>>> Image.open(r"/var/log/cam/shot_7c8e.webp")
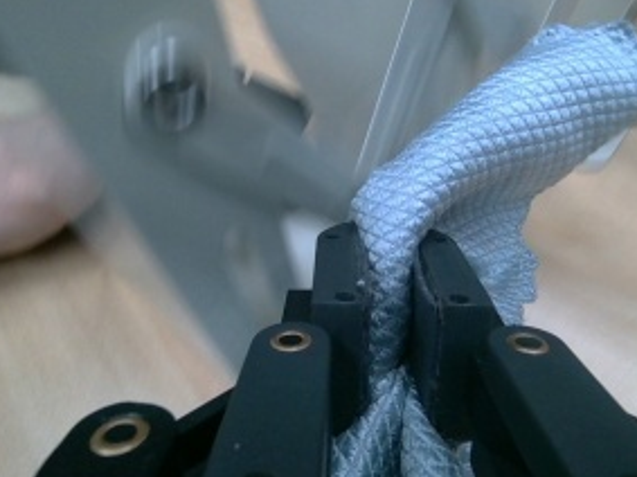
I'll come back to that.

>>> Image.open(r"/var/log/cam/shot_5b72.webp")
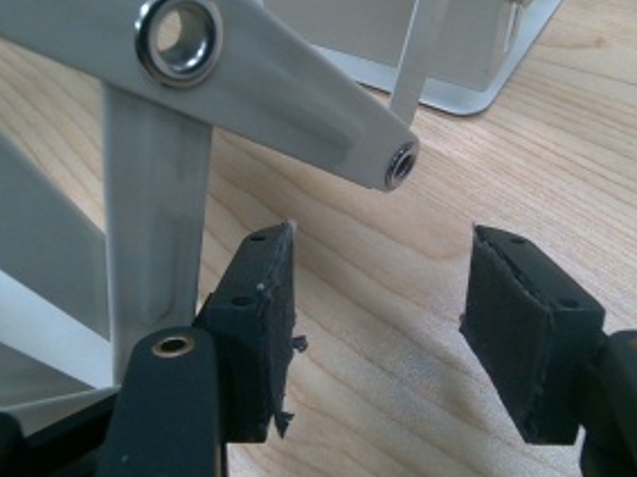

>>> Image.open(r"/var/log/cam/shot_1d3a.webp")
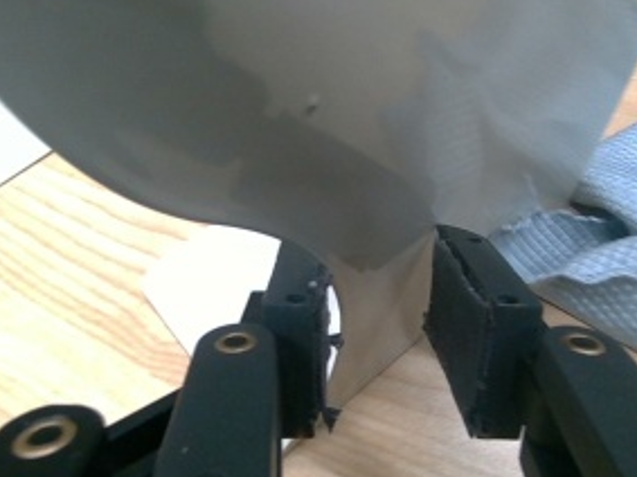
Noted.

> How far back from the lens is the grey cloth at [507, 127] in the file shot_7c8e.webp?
Roughly 0.096m.
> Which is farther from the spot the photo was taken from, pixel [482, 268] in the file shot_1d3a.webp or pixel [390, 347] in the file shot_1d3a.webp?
Pixel [390, 347] in the file shot_1d3a.webp.
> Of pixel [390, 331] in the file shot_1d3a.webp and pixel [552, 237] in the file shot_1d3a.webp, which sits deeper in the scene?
Pixel [552, 237] in the file shot_1d3a.webp.
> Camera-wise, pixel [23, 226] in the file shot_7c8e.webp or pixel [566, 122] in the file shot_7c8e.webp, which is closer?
Pixel [566, 122] in the file shot_7c8e.webp.
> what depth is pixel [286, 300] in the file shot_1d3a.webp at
Roughly 0.080m.
